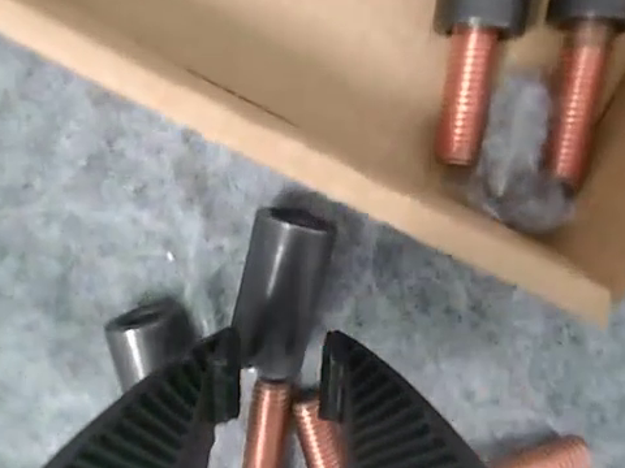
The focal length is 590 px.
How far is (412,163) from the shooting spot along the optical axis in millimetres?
138

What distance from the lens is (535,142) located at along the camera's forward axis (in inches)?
4.89

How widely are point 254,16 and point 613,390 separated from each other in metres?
0.125

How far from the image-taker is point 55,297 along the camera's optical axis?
0.143 meters

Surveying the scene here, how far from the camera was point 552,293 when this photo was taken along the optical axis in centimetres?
10.0

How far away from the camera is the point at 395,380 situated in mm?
110

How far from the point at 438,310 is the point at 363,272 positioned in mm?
20

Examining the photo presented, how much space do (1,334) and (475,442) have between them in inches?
4.79

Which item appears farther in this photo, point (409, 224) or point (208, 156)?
point (208, 156)

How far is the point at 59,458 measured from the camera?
0.086m

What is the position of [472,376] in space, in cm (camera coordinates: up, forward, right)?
(-3.5, 14.5, 3.9)

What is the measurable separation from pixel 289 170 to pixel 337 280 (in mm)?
51

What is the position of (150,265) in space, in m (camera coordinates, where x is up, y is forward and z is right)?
(-0.008, 0.142, -0.040)

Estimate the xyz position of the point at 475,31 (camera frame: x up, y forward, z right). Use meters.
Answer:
(0.041, 0.122, 0.033)

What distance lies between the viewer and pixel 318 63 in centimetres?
13.6

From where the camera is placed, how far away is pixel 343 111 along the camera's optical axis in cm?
13.7

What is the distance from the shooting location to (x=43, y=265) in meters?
0.142

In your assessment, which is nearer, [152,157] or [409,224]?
[409,224]

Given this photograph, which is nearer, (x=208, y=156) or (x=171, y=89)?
(x=171, y=89)

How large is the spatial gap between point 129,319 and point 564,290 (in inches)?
3.67

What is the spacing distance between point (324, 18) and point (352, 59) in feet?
0.036
